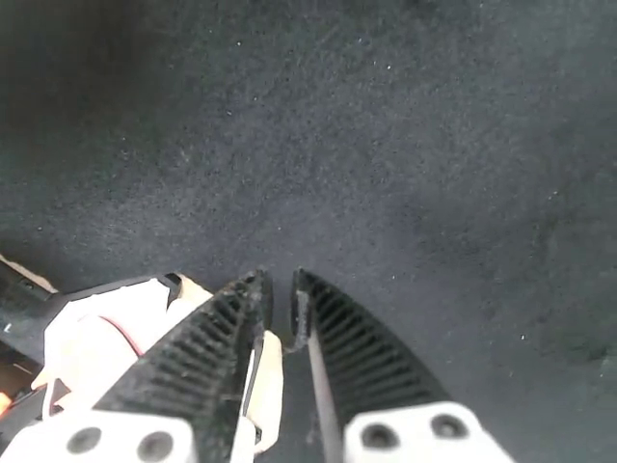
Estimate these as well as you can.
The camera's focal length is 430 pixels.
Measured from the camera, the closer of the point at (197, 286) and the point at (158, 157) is the point at (158, 157).
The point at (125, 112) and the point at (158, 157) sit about 0.8 in from each other.
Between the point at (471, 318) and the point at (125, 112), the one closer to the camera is the point at (125, 112).
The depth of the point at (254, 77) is 6.7 in.
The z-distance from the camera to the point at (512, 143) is 7.3 in.
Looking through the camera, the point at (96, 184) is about 7.3 in away.
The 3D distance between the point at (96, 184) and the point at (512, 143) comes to 7.0 in.
